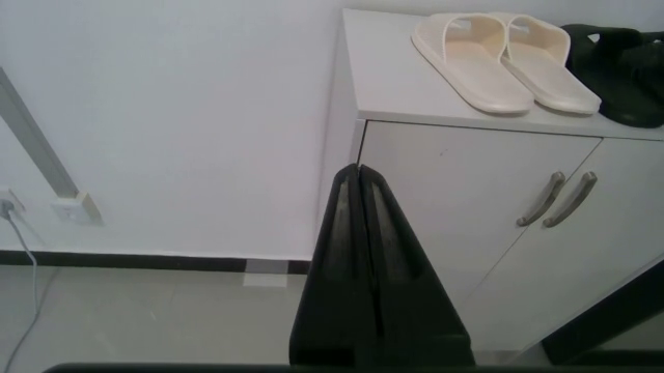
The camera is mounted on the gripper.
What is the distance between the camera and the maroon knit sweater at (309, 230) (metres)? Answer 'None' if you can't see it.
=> None
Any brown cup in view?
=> Nope.
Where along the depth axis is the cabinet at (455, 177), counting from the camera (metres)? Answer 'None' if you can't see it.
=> 0.322 meters.
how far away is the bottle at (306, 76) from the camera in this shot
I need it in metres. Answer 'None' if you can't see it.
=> None
